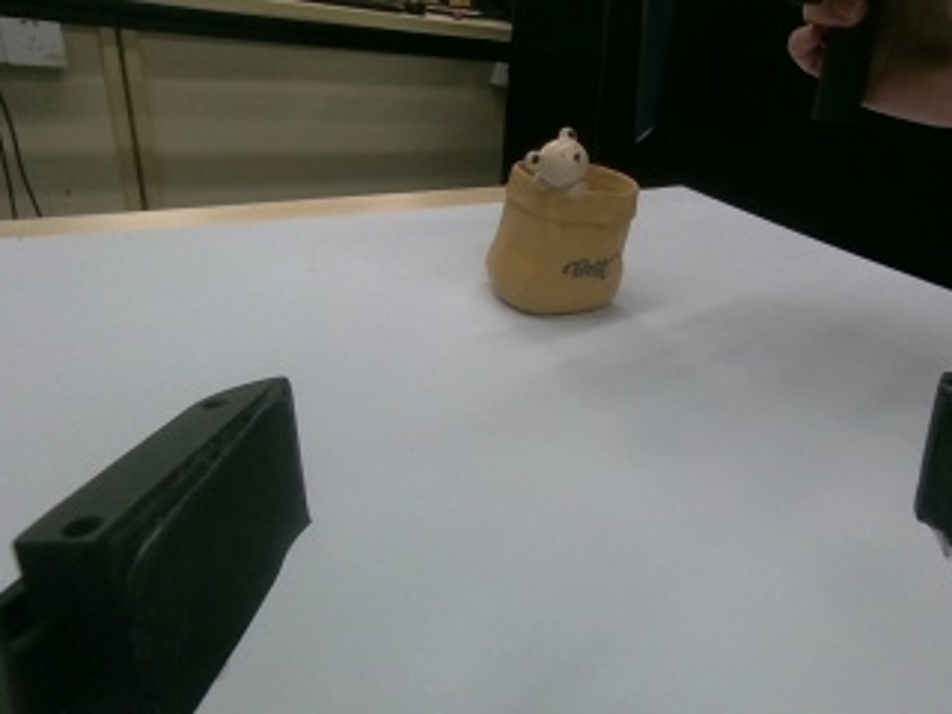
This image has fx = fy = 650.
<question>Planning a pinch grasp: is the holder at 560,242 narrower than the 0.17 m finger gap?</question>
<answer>yes</answer>
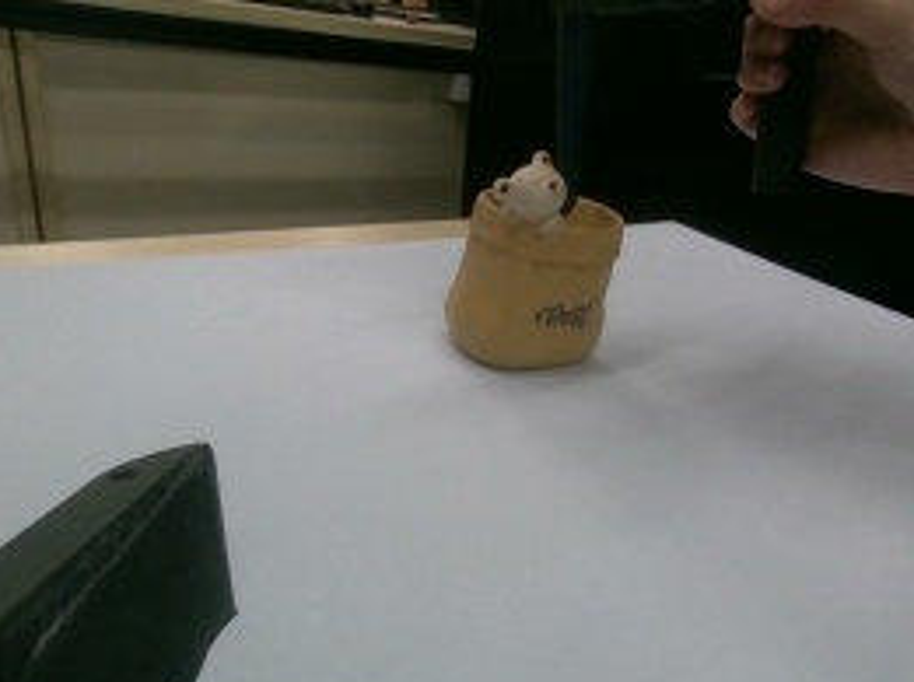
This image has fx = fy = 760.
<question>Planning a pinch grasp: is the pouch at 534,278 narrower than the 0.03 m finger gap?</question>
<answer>no</answer>
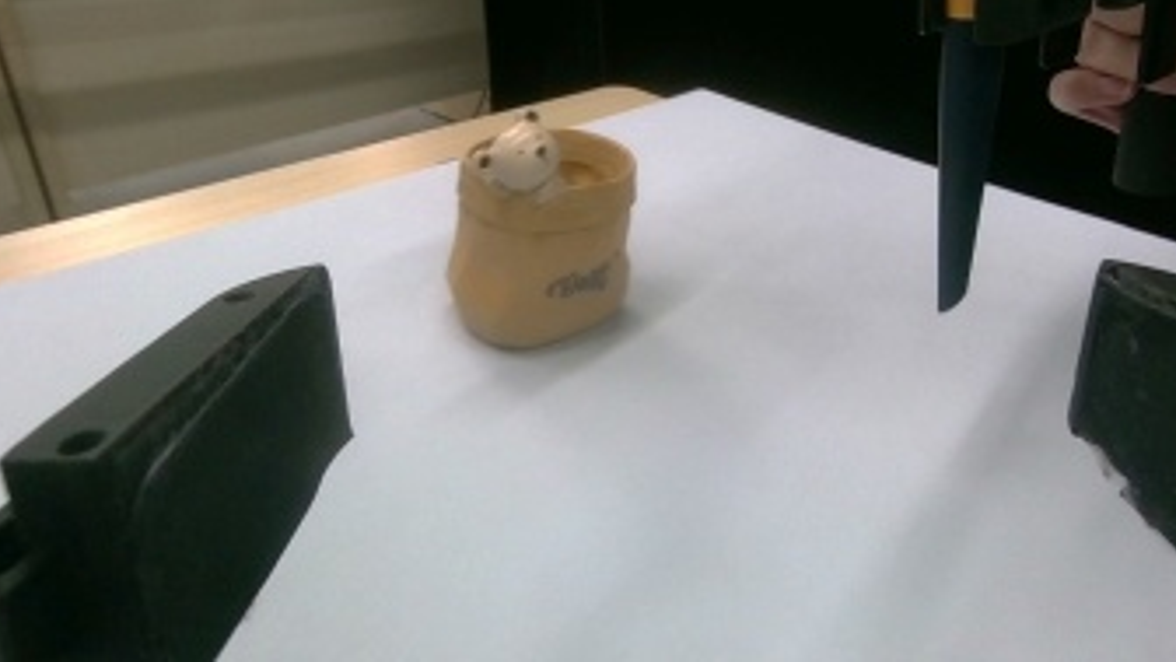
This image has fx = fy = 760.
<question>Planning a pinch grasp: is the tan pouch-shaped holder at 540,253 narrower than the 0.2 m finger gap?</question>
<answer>yes</answer>
